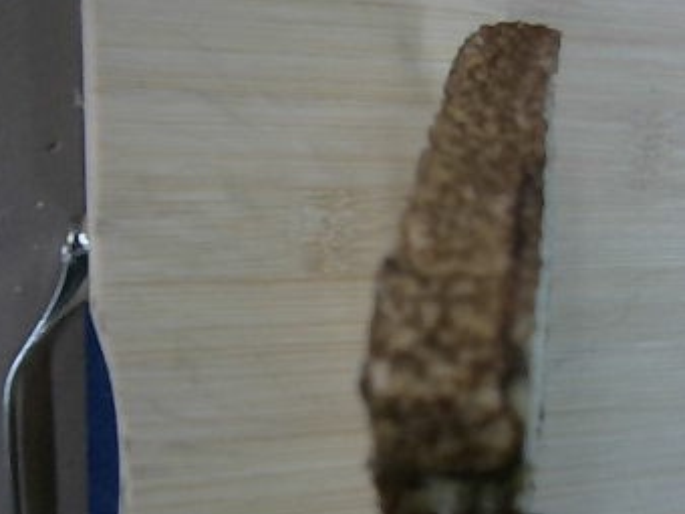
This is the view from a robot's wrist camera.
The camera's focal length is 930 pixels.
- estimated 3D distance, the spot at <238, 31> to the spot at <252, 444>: 9.0 centimeters
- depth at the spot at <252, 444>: 21.2 centimeters
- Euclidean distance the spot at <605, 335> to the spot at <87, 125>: 12.6 centimeters
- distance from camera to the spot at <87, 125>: 18.6 centimeters
